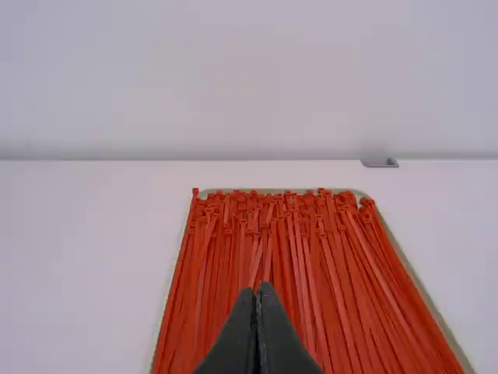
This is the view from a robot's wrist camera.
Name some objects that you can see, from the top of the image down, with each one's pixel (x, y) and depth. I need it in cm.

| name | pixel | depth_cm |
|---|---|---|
| red cable tie | [242, 240] | 36.1 |
| red cable tie | [268, 260] | 33.7 |
| red cable tie | [276, 266] | 33.1 |
| red cable tie | [254, 266] | 33.0 |
| red cable tie | [286, 271] | 32.4 |
| red cable tie | [332, 271] | 32.7 |
| red cable tie | [298, 290] | 30.7 |
| red cable tie | [309, 340] | 26.2 |
| red cable tie | [322, 344] | 26.0 |

